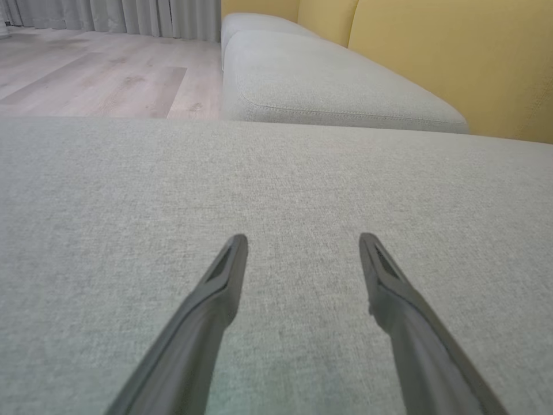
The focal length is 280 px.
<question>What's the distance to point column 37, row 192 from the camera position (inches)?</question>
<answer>7.4 inches</answer>
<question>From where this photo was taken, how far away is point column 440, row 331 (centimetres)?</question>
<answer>6.1 centimetres</answer>
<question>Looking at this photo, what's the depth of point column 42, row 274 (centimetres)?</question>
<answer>13.7 centimetres</answer>
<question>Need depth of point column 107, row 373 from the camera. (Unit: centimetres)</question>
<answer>10.5 centimetres</answer>
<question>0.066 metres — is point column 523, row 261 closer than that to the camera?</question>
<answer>no</answer>
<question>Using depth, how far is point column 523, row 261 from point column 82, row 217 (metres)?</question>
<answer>0.273 metres</answer>
